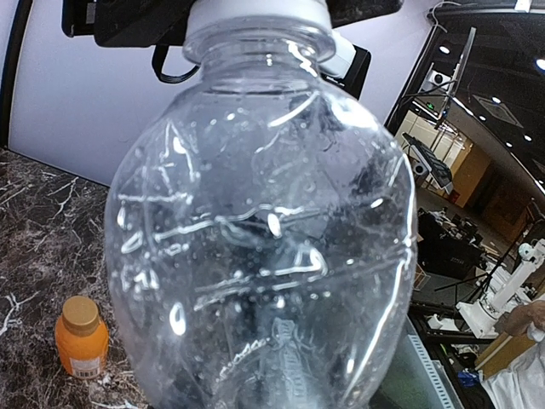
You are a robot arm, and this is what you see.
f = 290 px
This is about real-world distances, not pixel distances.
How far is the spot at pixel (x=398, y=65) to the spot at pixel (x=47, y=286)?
Just about 87.0 centimeters.
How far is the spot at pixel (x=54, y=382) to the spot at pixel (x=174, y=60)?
Just about 64.3 centimeters.
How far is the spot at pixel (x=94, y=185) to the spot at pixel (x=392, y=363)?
Just about 78.7 centimeters.
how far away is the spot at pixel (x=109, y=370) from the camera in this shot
The spot at pixel (x=109, y=370) sits about 29.9 centimeters away.
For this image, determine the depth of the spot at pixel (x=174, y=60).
Maybe 58.6 centimeters.
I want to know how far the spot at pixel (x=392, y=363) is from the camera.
Approximately 51.8 centimeters.
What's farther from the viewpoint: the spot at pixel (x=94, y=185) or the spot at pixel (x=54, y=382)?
My answer is the spot at pixel (x=94, y=185).
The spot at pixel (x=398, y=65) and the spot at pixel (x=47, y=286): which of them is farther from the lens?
My answer is the spot at pixel (x=398, y=65).
